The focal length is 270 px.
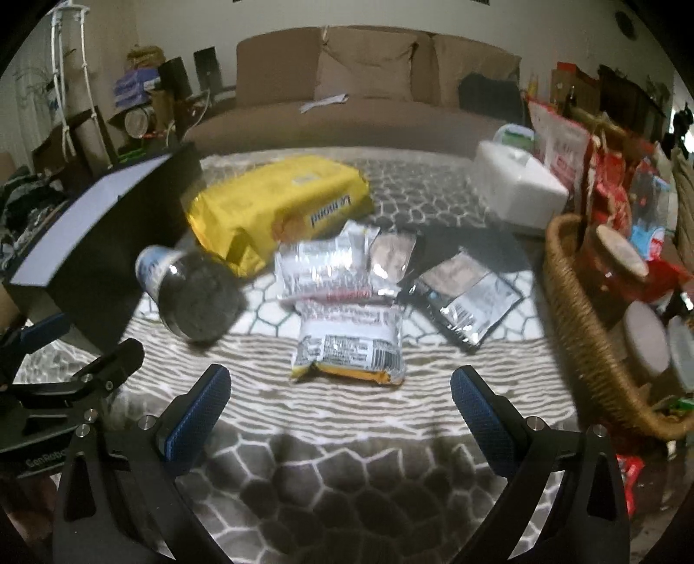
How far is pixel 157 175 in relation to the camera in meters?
0.273

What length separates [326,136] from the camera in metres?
0.954

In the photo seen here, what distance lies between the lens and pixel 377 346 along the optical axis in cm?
19.0

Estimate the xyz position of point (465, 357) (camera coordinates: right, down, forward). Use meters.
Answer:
(0.111, 0.062, 0.214)

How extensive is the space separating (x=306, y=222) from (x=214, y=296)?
0.453 feet

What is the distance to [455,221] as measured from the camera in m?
0.357

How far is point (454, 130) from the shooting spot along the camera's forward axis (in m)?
0.870

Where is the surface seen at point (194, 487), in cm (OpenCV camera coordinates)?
(-11.4, 15.4, 13.9)

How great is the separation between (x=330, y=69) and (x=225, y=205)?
1369 millimetres

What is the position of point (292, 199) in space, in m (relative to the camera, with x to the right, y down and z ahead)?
(-0.053, -0.097, 0.279)

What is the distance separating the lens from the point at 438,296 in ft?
0.804

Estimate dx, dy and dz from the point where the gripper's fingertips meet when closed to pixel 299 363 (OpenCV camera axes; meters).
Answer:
(-0.032, 0.019, 0.061)

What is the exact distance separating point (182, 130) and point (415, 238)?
4.457 feet

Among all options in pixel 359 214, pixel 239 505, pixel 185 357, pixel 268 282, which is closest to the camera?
pixel 239 505

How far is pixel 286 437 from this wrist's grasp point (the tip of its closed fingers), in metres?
0.098

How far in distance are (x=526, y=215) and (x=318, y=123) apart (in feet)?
2.944

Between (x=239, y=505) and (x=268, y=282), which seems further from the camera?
(x=268, y=282)

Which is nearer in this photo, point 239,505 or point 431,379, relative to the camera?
point 239,505

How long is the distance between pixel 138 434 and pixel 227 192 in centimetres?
29.7

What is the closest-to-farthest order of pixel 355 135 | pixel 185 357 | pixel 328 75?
pixel 185 357 < pixel 355 135 < pixel 328 75

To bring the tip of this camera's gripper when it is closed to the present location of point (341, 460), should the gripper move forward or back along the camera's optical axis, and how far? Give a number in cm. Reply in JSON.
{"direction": "forward", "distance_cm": 3.4}

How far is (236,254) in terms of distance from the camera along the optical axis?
261 mm

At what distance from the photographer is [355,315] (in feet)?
0.698

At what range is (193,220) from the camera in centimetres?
31.0

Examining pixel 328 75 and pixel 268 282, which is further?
pixel 328 75

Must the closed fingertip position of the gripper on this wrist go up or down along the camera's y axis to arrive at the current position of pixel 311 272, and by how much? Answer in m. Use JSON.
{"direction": "up", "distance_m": 0.050}

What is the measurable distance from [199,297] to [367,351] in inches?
5.71
